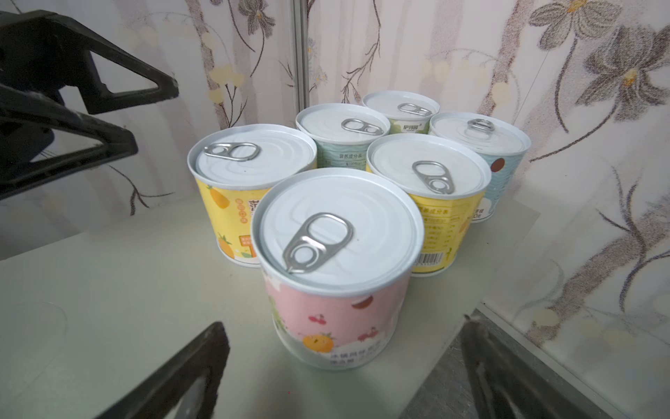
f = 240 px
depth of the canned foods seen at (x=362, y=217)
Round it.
11 cm.
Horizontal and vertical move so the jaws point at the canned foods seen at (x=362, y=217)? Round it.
1 cm right; 3 cm up.
